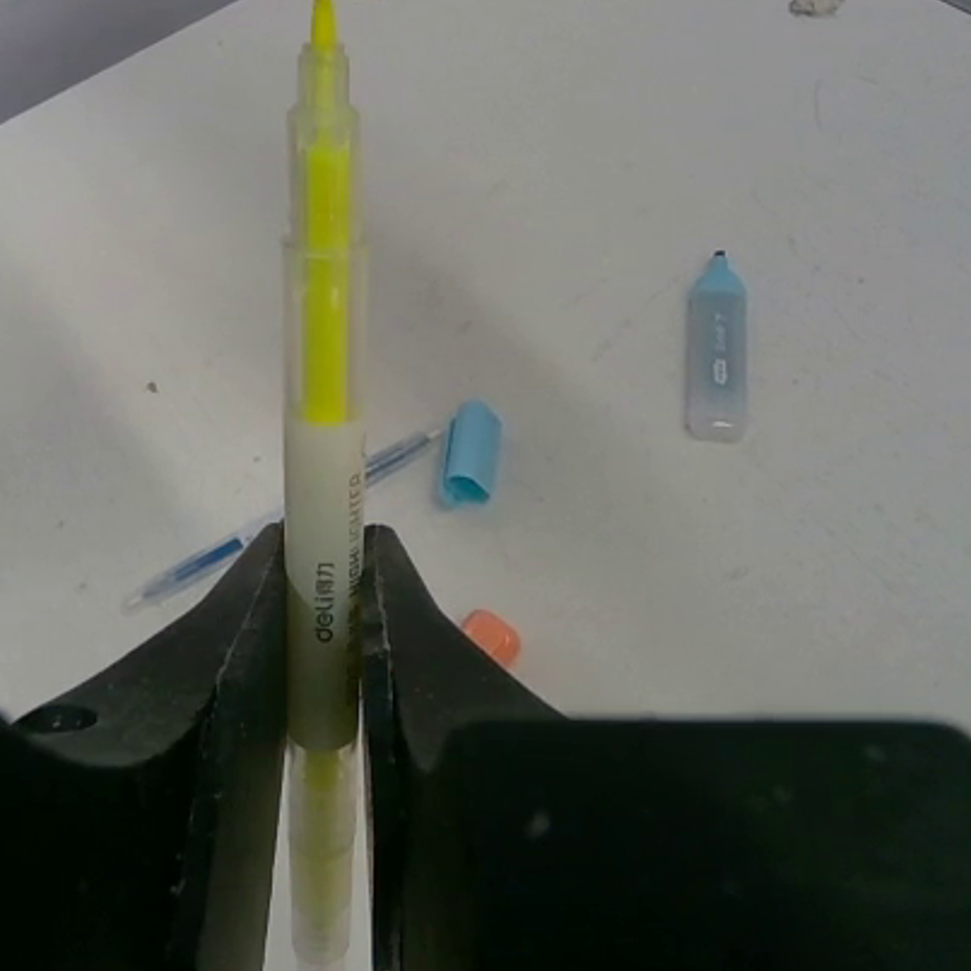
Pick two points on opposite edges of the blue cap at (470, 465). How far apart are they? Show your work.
Actual size ≈ 4.4 cm
Opposite edges: (465, 502), (479, 401)
Apparent size = √((479 - 465)² + (502 - 401)²) = 102 px
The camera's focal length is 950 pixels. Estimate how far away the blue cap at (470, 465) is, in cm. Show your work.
Distance from the camera = focal length × actual size / apparent size = 950 × 4.4 / 102 = 41.0 cm
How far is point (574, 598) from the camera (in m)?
0.372
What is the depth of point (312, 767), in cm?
12.5
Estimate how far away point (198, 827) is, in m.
0.065
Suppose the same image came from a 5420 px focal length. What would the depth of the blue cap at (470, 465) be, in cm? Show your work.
Distance from the camera = focal length × actual size / apparent size = 5420 × 4.4 / 102 = 233.8 cm
